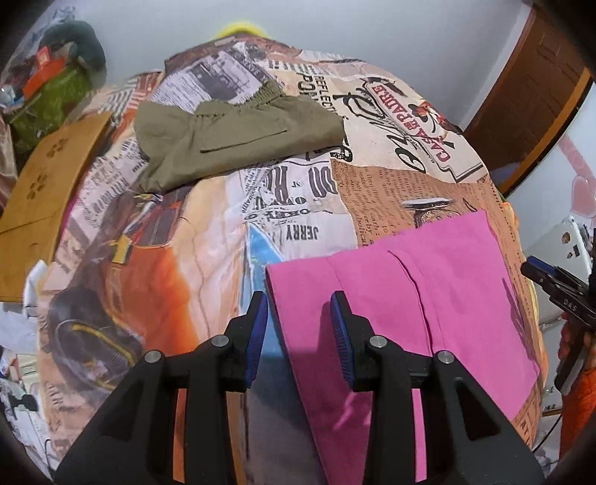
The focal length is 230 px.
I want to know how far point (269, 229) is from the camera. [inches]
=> 7.9
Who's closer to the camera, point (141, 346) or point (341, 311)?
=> point (341, 311)
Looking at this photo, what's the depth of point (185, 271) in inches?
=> 7.2
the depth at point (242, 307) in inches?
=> 6.2
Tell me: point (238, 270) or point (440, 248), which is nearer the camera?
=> point (238, 270)
